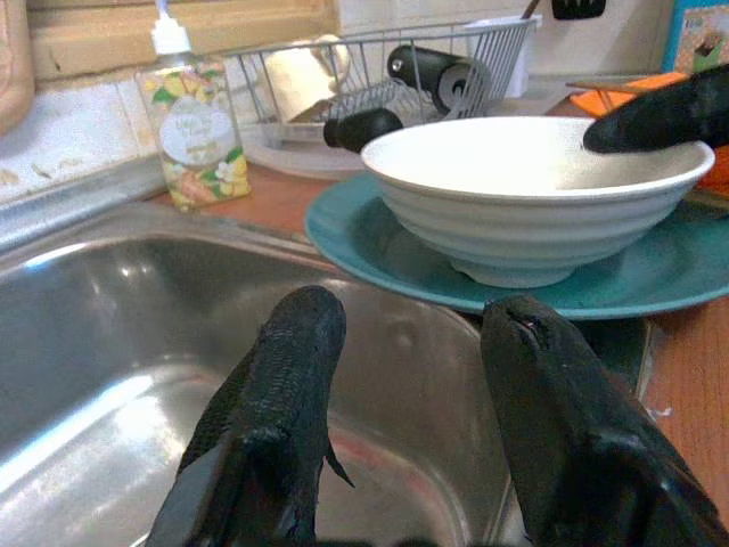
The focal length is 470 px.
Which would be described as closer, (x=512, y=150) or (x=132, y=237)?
(x=512, y=150)

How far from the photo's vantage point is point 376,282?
18.6 cm

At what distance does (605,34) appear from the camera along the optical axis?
669 millimetres

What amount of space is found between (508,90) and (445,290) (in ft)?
1.564

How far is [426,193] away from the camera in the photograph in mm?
187

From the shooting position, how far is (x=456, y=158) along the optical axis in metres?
0.288

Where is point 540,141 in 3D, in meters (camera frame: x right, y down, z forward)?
(0.108, -0.084, 0.287)

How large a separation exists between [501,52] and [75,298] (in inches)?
21.29

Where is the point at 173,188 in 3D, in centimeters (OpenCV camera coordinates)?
(-17.5, -7.7, 40.7)

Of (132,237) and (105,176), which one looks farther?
(105,176)

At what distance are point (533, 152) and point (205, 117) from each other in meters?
0.271

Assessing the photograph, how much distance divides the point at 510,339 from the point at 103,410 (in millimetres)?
405

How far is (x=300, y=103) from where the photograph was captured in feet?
1.671

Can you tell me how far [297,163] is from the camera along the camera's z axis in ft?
1.481

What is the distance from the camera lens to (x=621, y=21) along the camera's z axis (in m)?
0.651

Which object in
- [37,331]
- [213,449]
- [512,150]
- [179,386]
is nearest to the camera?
[213,449]

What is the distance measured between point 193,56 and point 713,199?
388 millimetres

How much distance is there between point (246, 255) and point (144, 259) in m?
0.100

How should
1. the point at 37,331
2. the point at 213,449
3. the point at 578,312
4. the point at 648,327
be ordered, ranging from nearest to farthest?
the point at 213,449
the point at 578,312
the point at 648,327
the point at 37,331

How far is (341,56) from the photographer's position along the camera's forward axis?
1.644ft

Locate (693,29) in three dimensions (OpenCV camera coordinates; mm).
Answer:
(373, -285, 524)

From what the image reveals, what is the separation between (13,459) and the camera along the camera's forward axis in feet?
1.119

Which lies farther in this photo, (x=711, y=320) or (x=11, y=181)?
(x=11, y=181)
